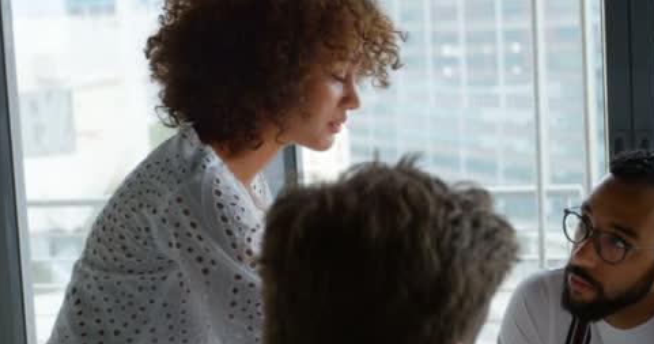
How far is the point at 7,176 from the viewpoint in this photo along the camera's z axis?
9.38 feet

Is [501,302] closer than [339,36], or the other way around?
[339,36]

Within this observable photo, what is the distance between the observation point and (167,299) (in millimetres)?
1442

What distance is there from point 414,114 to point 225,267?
1406 millimetres

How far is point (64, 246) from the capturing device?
9.84 ft

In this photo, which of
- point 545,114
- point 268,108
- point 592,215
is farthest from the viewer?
point 545,114

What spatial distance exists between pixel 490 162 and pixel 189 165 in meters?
1.44

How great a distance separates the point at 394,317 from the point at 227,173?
577 mm

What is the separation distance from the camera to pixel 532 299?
2.02m

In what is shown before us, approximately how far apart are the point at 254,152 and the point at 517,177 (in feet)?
4.44

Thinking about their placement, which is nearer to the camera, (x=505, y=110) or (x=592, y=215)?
(x=592, y=215)

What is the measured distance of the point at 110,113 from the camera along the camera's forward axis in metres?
2.88

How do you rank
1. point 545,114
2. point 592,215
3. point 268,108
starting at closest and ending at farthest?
point 268,108
point 592,215
point 545,114

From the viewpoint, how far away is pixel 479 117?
107 inches

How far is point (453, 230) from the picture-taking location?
95cm

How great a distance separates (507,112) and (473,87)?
10 centimetres

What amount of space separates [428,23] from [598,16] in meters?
0.40

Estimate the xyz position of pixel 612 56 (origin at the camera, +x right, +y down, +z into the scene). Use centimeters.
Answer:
(63, -26, 245)

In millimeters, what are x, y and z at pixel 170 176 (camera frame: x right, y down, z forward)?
(-209, 5, 1460)

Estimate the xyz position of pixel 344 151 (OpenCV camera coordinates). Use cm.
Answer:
(4, -5, 277)

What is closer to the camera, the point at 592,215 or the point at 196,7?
the point at 196,7

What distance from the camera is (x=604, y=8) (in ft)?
8.02

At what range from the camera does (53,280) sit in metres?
3.03
